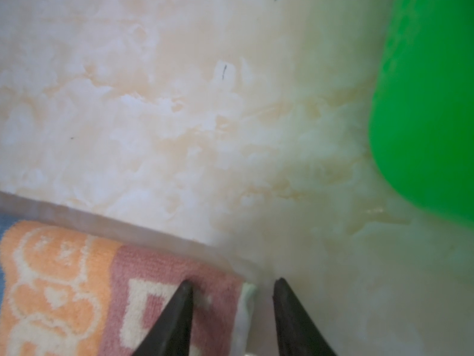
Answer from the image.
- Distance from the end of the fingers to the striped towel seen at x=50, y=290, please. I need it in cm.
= 9.2
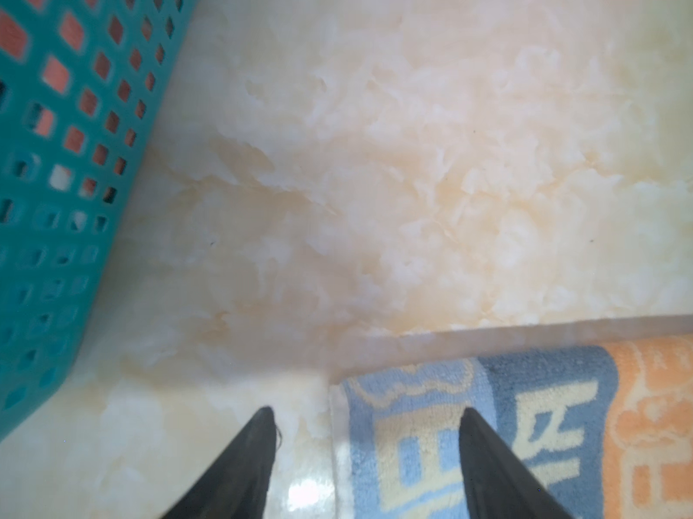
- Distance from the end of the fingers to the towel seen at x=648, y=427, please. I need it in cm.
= 15.5
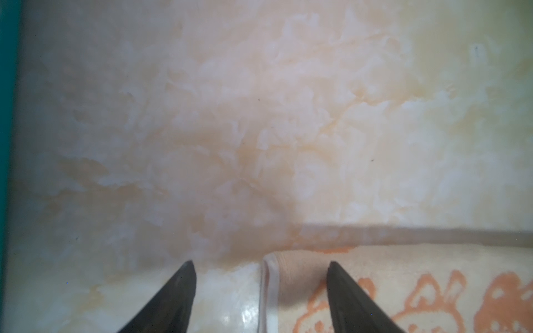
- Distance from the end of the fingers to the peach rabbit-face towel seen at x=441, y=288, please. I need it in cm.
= 11.2
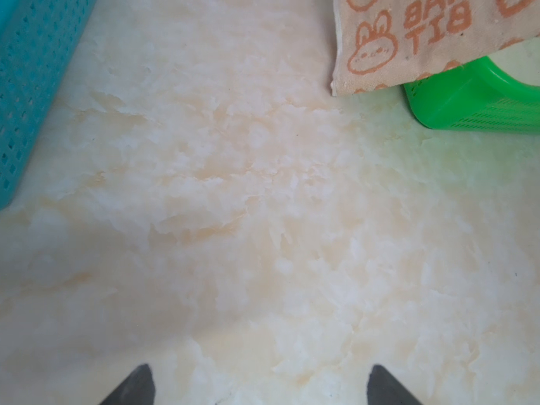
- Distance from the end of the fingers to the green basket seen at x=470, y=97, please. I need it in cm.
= 32.5
